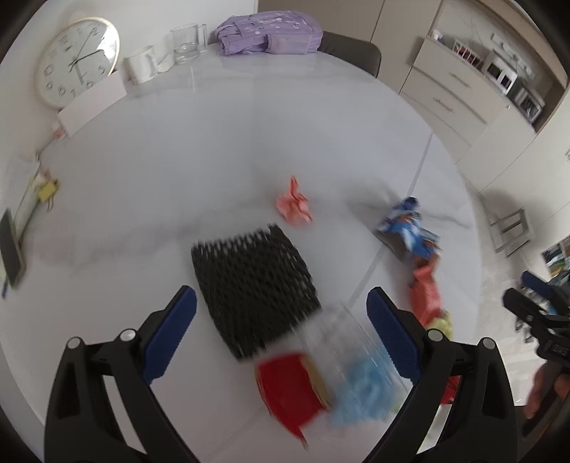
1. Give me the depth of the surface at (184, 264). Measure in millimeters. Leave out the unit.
236
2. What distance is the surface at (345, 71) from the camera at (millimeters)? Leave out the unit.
505
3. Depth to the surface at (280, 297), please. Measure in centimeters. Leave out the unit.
21.1
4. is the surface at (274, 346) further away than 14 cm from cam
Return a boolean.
true
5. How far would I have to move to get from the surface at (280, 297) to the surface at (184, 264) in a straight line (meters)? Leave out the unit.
0.117
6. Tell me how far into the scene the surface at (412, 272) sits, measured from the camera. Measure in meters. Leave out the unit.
0.261
